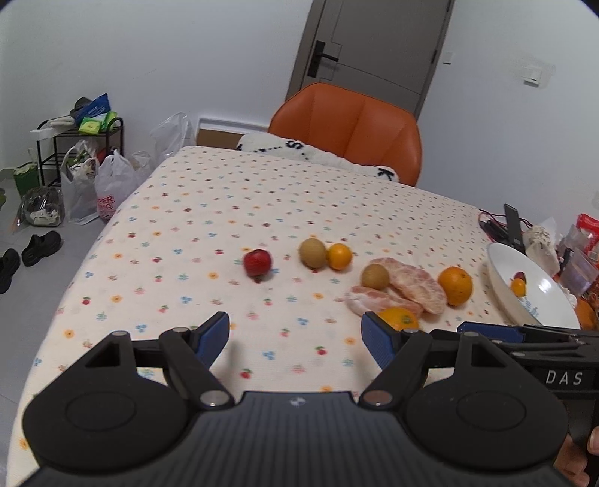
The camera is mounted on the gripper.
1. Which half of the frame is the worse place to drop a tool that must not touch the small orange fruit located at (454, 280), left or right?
right
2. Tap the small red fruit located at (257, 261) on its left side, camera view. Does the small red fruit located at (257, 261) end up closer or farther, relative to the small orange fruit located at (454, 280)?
closer
